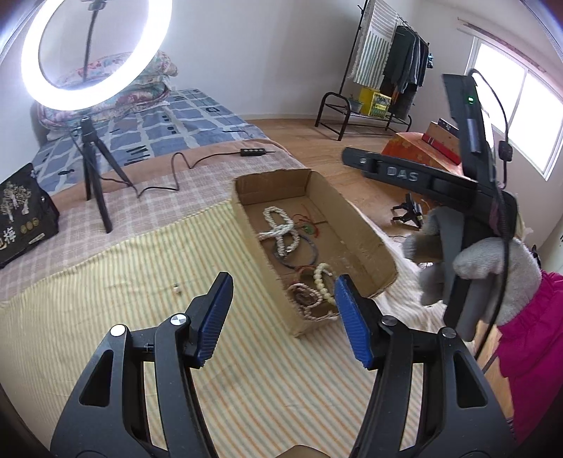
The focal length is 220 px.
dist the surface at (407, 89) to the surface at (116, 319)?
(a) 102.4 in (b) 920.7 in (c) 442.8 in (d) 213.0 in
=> a
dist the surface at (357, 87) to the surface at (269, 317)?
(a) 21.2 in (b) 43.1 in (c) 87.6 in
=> c
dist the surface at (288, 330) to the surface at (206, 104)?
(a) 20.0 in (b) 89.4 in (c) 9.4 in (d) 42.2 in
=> d
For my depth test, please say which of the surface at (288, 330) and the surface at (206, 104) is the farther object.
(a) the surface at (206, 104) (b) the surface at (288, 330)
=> a
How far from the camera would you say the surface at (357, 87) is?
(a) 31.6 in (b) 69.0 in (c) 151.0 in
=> b
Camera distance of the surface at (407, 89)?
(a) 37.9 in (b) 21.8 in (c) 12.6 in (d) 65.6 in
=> d
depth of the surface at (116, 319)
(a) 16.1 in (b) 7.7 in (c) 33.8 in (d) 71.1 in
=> b
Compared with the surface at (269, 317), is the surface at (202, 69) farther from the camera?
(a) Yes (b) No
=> a
